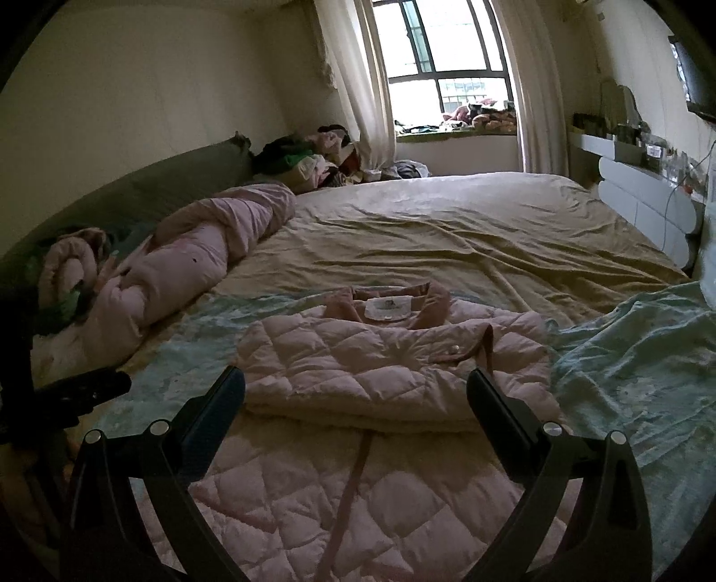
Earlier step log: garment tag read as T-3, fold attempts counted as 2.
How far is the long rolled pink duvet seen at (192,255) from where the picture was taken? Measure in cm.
77.1 cm from the camera.

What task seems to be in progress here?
It looks like a piece of clothing is being folded on a bed.

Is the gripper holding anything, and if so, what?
The gripper doesn't appear to be holding anything; its jaws are just over the pink quilted fabric.

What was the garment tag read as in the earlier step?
The garment tag was read as T-3.

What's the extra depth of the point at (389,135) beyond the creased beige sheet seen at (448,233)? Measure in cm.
About 140.7 cm.

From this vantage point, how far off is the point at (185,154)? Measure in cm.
Roughly 141.0 cm.

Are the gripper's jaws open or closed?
Wide open

